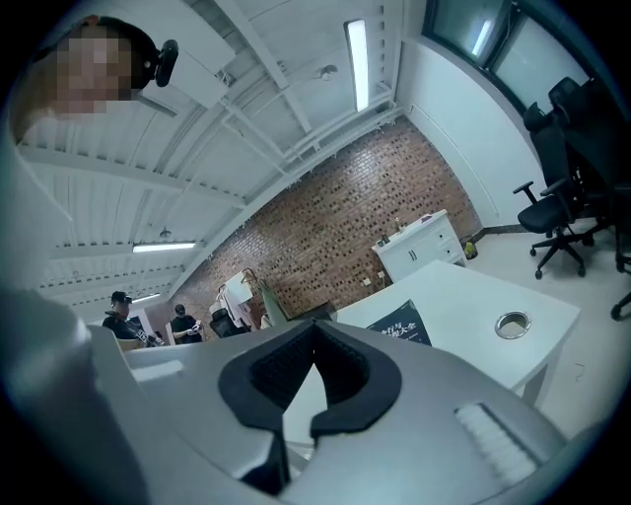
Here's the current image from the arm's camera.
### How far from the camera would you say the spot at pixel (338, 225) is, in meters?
2.25m

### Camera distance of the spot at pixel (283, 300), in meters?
2.59m

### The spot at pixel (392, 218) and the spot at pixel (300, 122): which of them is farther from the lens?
the spot at pixel (392, 218)

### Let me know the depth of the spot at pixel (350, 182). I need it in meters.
2.17m

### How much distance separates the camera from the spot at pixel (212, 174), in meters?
1.80m

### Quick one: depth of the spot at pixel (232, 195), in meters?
2.45m

